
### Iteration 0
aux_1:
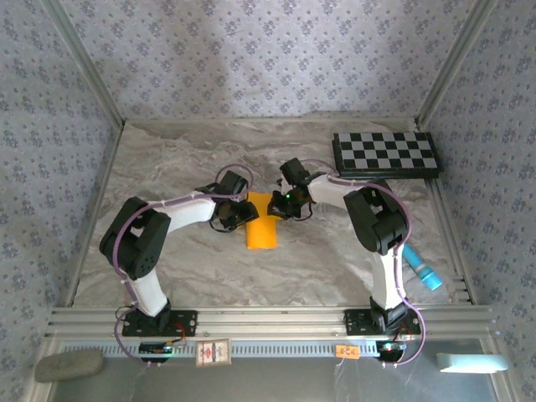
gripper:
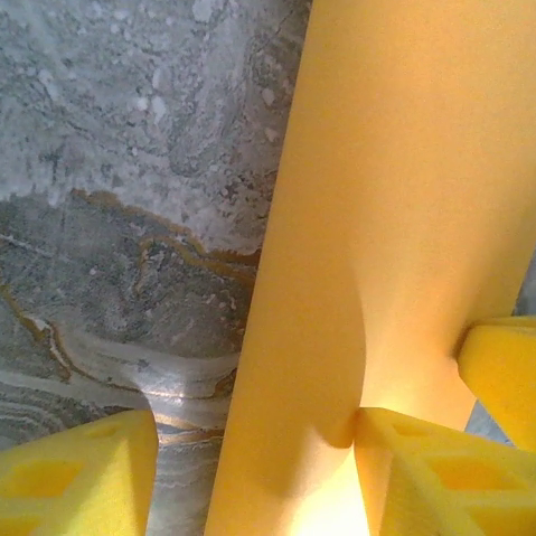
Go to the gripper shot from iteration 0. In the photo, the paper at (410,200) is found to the right of the gripper.

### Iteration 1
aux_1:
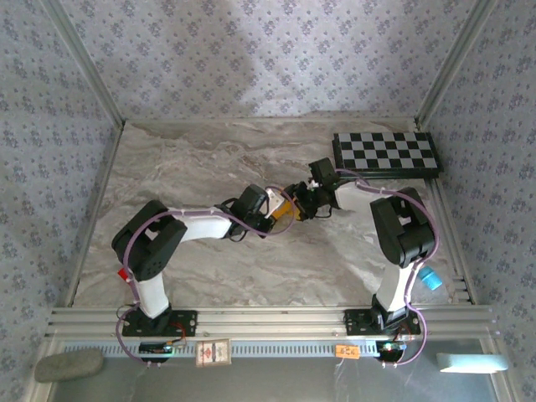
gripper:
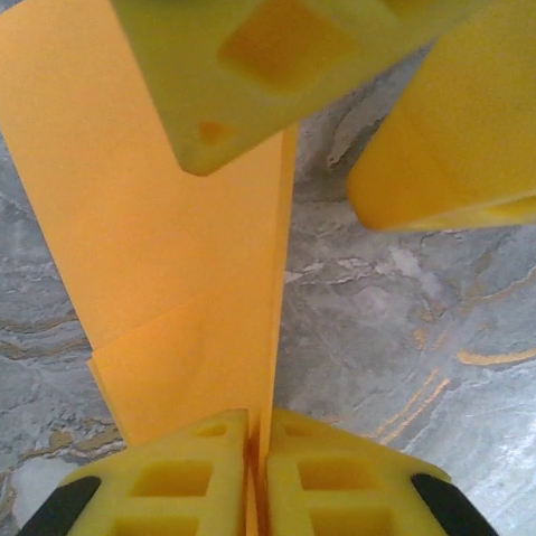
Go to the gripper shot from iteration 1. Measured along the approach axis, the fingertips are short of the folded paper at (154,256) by 35 mm.
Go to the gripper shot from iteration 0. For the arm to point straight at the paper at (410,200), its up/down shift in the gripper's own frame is 44 mm up.
